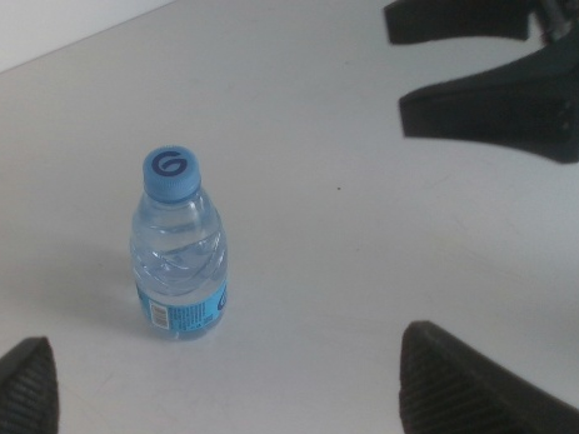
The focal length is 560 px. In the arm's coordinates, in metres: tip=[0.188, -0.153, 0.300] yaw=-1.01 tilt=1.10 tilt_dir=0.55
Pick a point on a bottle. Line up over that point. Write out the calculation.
Bottle: pixel (179, 250)
Spot straight below the gripper: below the image
Gap right in the image ≈ -0.024 m
Gap up in the image ≈ 0.155 m
Image right, in the arm's axes = (cos(yaw), sin(yaw)) = (cos(-1.01), sin(-1.01)) = (0.532, -0.847)
Image up, in the arm's axes = (-sin(yaw), cos(yaw)) = (0.847, 0.532)
Move = gap right * image right + gap up * image up = -0.024 * (0.532, -0.847) + 0.155 * (0.847, 0.532) = (0.119, 0.103) m
Target = tip + move = (0.188, -0.153) + (0.119, 0.103) = (0.307, -0.050) m
Distance to move = sqrt(0.119^2 + 0.103^2) = 0.157 m
Lined up before moving (within 0.02 m)? 0.157 >= 0.02, so no
